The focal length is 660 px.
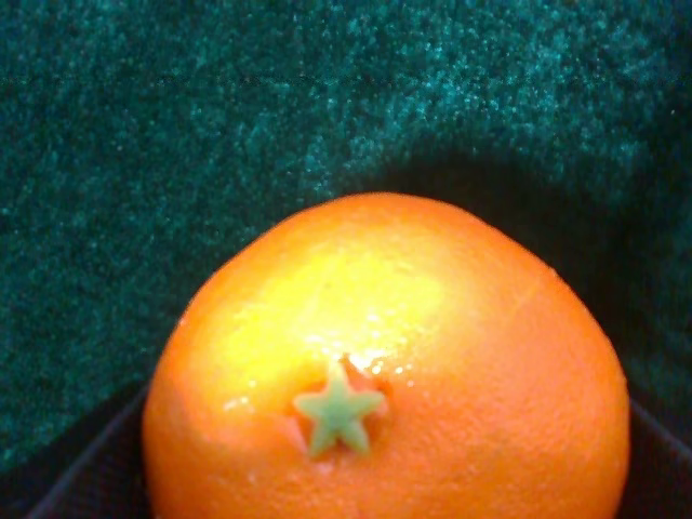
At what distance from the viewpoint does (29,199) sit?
159 mm

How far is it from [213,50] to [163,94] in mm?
16

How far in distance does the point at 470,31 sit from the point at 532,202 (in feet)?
0.135

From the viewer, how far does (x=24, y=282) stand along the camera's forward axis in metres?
0.157

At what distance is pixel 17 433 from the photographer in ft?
0.501

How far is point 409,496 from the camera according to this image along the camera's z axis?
0.077m

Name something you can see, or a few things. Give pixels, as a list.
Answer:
- mandarin [389,357]

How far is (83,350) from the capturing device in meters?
0.153

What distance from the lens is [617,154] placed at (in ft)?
0.468

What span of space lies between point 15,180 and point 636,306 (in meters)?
0.144

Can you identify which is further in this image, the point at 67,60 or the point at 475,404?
the point at 67,60

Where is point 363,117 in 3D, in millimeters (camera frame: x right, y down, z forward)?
(4, -32, 150)

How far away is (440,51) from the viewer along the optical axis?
0.149m

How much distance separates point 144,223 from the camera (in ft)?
0.507

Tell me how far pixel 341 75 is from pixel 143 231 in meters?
0.059

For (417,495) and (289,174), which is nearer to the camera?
(417,495)

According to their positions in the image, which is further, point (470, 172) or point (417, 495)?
point (470, 172)

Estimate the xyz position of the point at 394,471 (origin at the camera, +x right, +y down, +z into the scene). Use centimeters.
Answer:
(0.6, 2.5, 7.8)
